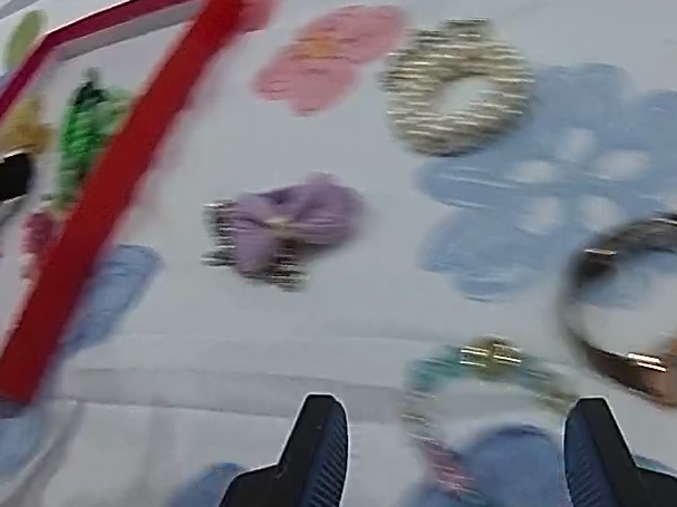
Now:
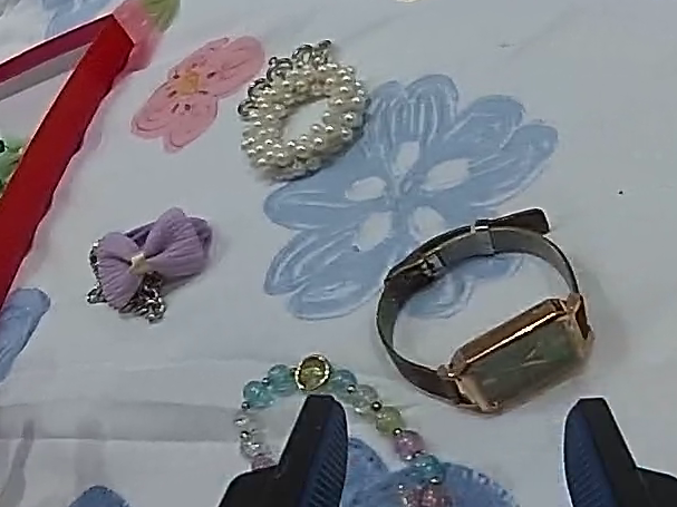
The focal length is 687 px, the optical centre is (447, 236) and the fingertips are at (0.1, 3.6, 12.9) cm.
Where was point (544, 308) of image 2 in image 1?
out of view
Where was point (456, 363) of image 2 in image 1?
[648, 355]
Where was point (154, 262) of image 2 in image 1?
[297, 227]
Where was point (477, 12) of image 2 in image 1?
[641, 6]
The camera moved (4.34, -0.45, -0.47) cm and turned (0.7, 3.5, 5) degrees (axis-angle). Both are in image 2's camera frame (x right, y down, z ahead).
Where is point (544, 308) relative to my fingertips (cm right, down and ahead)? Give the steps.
Match in image 1: out of view, so can't triangulate
Depth ≈ 17.3 cm
Right of the camera = (x - centre x) · depth / focal length = (544 - 447) · 17.3 / 687 = 2.4 cm
Down from the camera = (y - centre y) · depth / focal length = (308 - 236) · 17.3 / 687 = 1.8 cm
From the fingertips = (right, down, depth) - fingertips = (2.4, 1.8, 17.3) - (0.1, 3.6, 12.9) = (2.3, -1.8, 4.4) cm
Is that point where the fingertips would close? no
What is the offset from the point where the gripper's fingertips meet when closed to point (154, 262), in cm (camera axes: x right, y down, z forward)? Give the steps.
Match in image 1: (297, 227)
Lens distortion: too large to triangulate
Depth ≈ 25.0 cm
Right of the camera ≈ -11.4 cm
Down from the camera ≈ 1.0 cm
From the fingertips = (right, down, depth) - fingertips = (-11.4, 1.0, 25.0) - (0.1, 3.6, 12.9) = (-11.5, -2.6, 12.1) cm
Is that point where the fingertips would close? no
